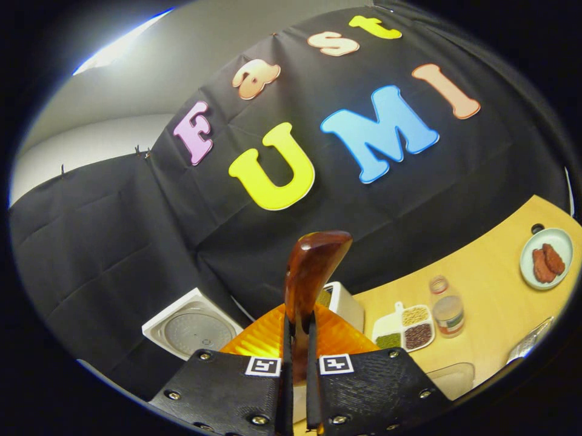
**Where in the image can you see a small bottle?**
<444, 312>

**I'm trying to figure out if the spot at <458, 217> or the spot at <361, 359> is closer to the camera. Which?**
The spot at <361, 359>.

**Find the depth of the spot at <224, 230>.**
90.9 centimetres.

